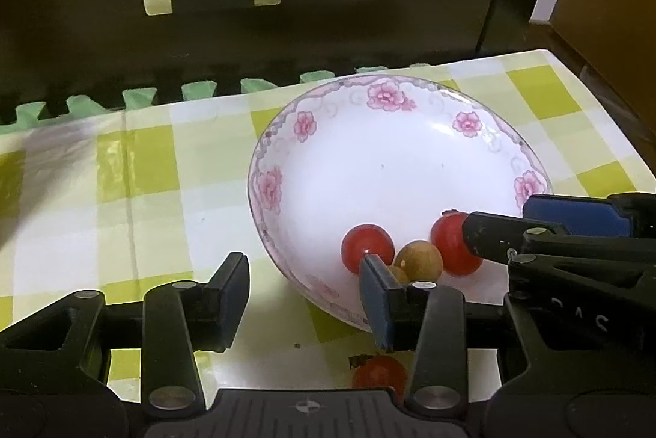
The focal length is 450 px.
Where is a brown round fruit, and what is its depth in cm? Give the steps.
Pixel: (420, 258)
Opposite edges: (407, 276), (436, 247)
Span in pixels = √((436 - 407)² + (276 - 247)²) = 41 px
Real span ≈ 2.1 cm
Depth = focal length × real span / span in pixels = 450 × 2.1 / 41 = 23.0 cm
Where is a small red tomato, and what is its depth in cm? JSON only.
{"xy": [453, 258], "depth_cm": 22.8}
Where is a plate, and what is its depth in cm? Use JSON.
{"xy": [390, 152], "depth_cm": 29.5}
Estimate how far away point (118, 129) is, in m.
0.298
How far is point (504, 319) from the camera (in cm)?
9.1
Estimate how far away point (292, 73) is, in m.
0.351
